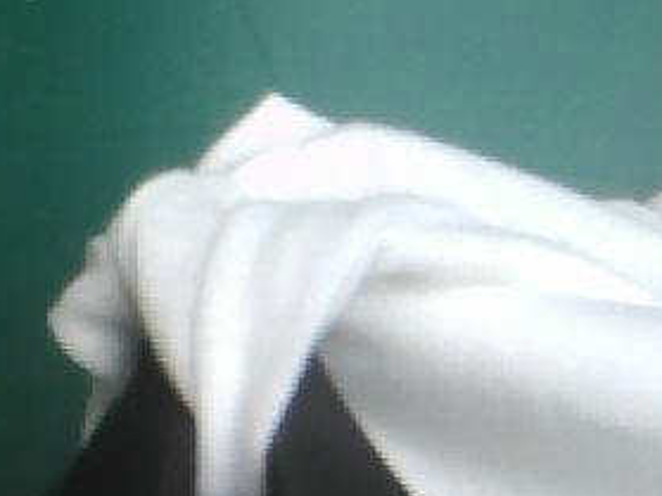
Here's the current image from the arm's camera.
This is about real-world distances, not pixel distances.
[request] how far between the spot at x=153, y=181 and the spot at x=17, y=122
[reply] about 2.6 centimeters
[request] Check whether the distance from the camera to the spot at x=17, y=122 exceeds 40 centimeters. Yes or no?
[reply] no
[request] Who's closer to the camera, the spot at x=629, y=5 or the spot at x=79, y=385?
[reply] the spot at x=79, y=385
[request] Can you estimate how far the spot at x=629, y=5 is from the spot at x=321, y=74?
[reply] about 5.8 centimeters
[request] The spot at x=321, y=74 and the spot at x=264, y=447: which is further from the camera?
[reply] the spot at x=321, y=74
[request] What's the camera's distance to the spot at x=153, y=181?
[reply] about 18.8 centimeters
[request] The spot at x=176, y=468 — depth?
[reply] about 9.1 centimeters
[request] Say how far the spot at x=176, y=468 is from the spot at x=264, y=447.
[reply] about 0.8 centimeters
